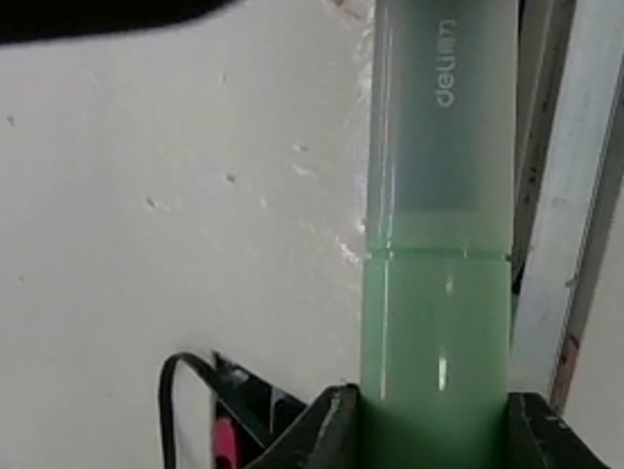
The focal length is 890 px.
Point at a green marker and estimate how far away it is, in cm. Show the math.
Location: (447, 23)
Opposite edges: (368, 218), (512, 222)
Size in the image = √((512 − 368)² + (222 − 218)²) = 144 px
Physical size ≈ 2.3 cm
Distance from the camera = focal length × physical size / size in the image = 890 × 2.3 / 144 = 14.2 cm
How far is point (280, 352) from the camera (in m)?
0.406
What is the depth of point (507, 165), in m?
0.140
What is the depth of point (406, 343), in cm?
13.4
